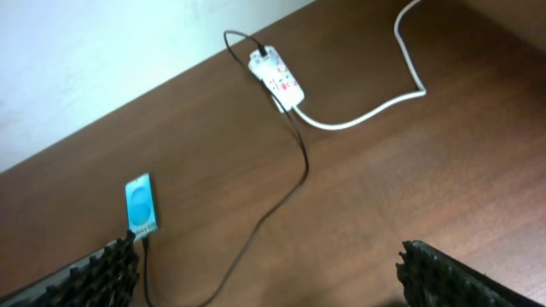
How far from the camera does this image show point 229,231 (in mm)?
529

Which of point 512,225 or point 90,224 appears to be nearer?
point 512,225

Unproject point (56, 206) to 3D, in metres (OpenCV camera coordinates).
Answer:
(-0.547, 0.138, 0.700)

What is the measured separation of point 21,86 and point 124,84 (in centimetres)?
22.4

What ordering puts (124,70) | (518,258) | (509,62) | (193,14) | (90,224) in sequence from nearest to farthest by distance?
(518,258) → (509,62) → (90,224) → (193,14) → (124,70)

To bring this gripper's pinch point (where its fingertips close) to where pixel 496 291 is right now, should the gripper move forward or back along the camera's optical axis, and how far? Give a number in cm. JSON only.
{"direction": "back", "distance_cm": 3.4}

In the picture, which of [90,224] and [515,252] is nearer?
[515,252]

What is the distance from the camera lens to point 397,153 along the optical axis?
19.79 inches

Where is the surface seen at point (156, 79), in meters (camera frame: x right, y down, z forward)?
(-0.327, -0.209, 0.789)

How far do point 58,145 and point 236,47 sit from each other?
0.608 m

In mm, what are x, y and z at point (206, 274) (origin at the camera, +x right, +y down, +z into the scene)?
(-118, 221, 502)

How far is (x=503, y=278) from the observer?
1.234 ft

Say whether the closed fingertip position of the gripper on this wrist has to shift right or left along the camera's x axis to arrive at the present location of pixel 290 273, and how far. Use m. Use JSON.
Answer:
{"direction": "right", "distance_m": 0.033}

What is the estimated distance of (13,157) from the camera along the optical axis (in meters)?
0.807

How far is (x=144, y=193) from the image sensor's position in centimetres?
62.4

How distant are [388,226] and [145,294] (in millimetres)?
458

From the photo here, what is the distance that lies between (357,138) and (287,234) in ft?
0.743

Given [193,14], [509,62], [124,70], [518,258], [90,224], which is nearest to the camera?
[518,258]

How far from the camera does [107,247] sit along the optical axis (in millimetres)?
81

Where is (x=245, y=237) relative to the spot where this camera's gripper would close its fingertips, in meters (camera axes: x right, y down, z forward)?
(-0.047, 0.123, 0.419)

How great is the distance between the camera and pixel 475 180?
1.456 ft

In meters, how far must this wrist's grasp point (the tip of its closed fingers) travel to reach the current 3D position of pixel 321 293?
0.394

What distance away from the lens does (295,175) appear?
0.543m

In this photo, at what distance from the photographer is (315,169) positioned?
537 millimetres

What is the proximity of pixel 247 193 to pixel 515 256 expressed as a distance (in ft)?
1.410

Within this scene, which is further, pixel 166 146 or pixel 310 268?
pixel 166 146

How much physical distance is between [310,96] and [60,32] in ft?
1.909
